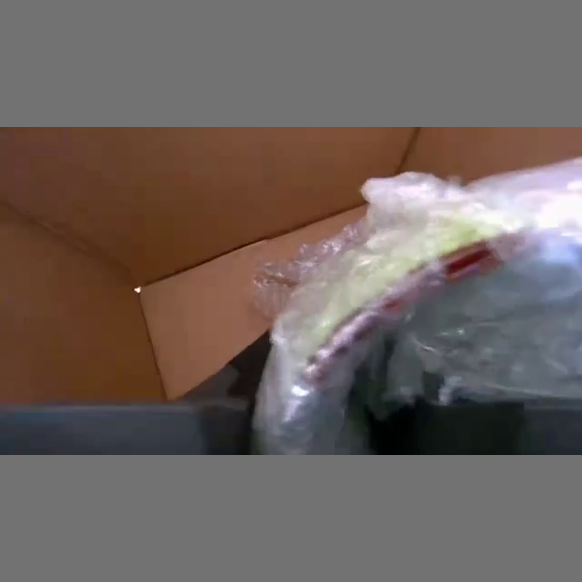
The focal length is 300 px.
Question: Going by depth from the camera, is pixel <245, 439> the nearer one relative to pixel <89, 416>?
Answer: no

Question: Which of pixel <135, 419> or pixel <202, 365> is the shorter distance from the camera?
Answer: pixel <135, 419>

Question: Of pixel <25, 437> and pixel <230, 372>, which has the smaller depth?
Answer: pixel <25, 437>

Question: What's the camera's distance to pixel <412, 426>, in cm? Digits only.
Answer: 6.4

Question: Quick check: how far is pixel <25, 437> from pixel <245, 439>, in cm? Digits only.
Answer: 3.3

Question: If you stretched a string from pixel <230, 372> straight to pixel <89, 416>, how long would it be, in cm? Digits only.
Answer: 3.7

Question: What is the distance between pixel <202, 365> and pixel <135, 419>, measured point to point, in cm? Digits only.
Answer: 18.1

